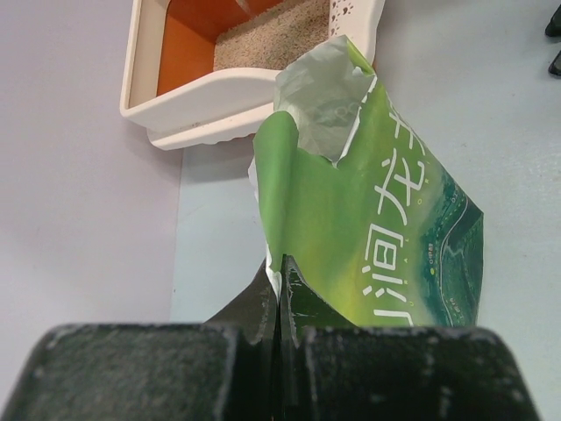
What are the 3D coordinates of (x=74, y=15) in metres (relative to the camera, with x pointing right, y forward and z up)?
(-0.317, 0.513, 0.299)

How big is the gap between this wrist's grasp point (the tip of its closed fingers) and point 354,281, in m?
0.063

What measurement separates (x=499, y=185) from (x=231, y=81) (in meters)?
0.298

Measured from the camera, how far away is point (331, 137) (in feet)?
0.646

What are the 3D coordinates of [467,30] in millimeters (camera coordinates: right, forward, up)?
(205, 377, 204)

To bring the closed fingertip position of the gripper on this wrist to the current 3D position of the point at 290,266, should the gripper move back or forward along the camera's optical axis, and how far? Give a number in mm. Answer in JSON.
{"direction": "back", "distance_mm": 22}

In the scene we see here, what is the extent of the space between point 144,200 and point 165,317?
0.700 feet

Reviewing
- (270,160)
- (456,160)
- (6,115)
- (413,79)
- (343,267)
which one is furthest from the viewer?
(6,115)

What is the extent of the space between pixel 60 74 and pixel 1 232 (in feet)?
0.783

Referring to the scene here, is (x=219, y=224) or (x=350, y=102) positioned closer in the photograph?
(x=350, y=102)

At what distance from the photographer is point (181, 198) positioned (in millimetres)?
647

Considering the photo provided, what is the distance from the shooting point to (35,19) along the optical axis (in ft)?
1.550

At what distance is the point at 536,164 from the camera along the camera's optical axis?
326mm

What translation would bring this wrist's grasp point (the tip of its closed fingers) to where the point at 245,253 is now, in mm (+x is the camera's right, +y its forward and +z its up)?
(-57, 388, -44)

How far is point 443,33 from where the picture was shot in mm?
393

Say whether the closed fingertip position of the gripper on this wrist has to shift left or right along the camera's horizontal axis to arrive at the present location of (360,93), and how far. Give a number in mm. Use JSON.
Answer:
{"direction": "right", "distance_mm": 46}

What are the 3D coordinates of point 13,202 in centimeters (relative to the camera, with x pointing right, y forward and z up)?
(-35.3, 44.3, 1.5)

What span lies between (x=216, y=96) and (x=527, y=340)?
0.407 m

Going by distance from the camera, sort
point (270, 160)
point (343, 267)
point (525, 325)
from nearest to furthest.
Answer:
point (270, 160) → point (343, 267) → point (525, 325)

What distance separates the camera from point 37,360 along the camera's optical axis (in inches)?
1.29

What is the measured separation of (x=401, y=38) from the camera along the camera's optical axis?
42.4 cm

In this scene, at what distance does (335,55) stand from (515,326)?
0.994 ft

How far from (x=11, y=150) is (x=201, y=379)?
1.802ft

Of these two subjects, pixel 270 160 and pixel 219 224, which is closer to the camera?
pixel 270 160

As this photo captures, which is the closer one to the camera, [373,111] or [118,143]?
[373,111]

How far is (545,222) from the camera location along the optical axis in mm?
316

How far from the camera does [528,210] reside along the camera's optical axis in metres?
0.326
